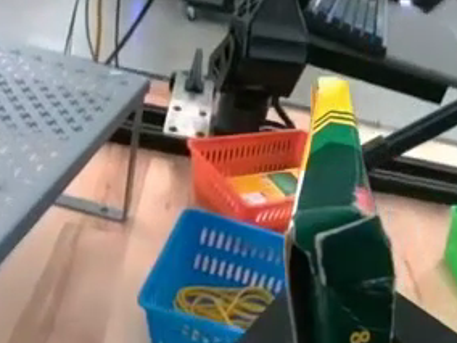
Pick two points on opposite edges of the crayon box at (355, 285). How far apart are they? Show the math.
True span ~ 1.3 cm
Endpoints: (288, 285), (393, 285)
Span in the image = 393 - 288 = 105 px
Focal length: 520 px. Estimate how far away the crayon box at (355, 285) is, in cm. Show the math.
Distance from the camera = focal length * true span / span in the image = 520 * 1.3 / 105 = 6.4 cm
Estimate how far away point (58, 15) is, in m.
3.045
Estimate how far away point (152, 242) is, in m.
0.454
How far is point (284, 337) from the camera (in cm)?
7.7
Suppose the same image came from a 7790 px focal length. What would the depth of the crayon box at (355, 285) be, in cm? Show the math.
Distance from the camera = focal length * true span / span in the image = 7790 * 1.3 / 105 = 96.4 cm
